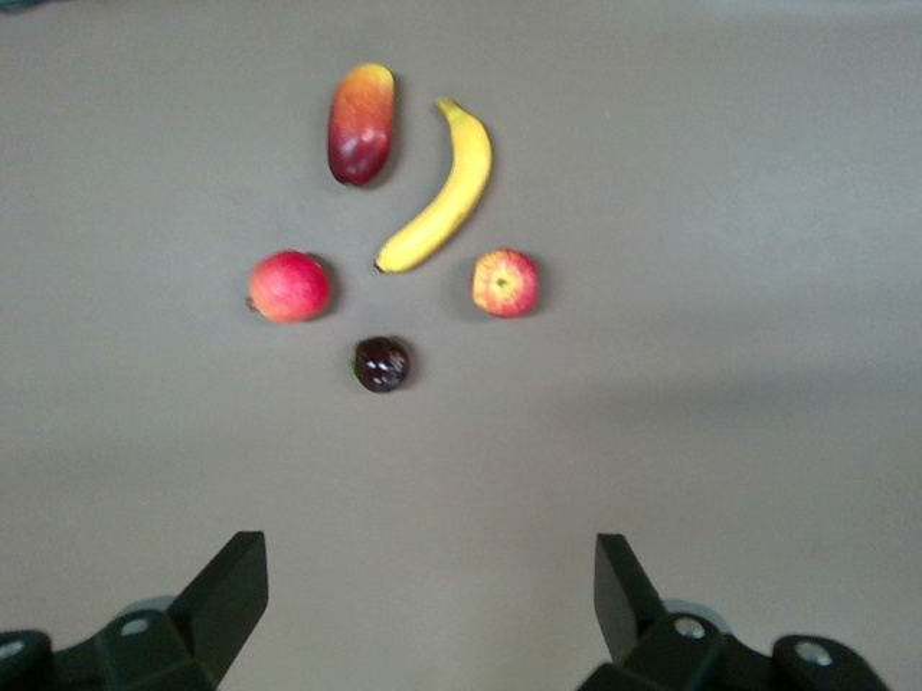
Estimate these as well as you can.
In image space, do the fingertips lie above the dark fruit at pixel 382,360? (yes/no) no
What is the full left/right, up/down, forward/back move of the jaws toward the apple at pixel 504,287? right by 0.048 m, then up by 0.091 m, then forward by 0.392 m
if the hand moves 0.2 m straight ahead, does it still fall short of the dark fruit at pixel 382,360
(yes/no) yes
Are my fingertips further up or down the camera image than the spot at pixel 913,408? down
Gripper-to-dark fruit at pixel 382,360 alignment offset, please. left by 0.076 m, then up by 0.017 m
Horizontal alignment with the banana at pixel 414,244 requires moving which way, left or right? left
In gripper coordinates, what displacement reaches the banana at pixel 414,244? left by 0.043 m, then up by 0.136 m, then forward by 0.422 m
